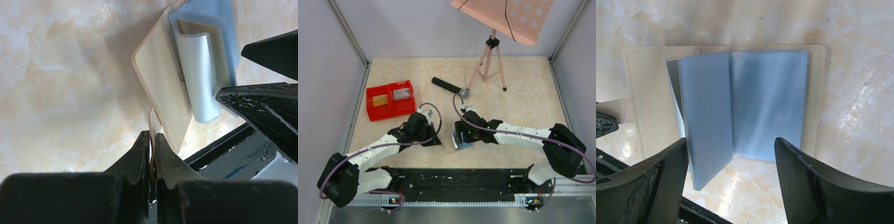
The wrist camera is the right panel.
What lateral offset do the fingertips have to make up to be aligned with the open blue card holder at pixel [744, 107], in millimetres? 10 millimetres to the right to line up with the open blue card holder at pixel [744, 107].
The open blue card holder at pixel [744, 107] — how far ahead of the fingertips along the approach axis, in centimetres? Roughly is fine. The open blue card holder at pixel [744, 107] is 3 centimetres ahead.
